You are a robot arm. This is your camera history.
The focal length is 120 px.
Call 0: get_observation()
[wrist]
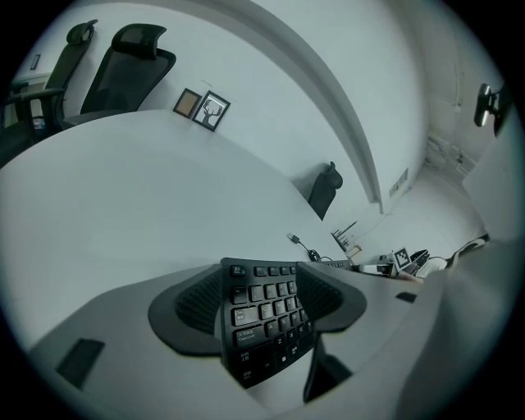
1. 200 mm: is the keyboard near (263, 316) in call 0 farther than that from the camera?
nope
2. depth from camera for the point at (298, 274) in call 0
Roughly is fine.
89 mm
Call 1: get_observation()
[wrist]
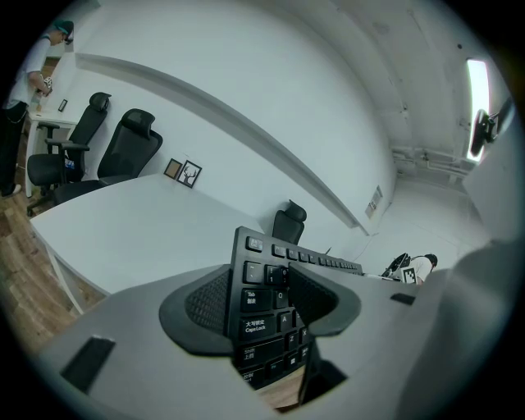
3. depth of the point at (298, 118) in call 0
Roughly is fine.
709 mm
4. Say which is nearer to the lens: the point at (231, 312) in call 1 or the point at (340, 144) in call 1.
the point at (231, 312) in call 1
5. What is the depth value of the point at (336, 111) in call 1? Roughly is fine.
726 mm
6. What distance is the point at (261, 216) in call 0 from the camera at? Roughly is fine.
294 mm
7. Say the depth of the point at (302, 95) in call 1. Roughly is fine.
641 mm
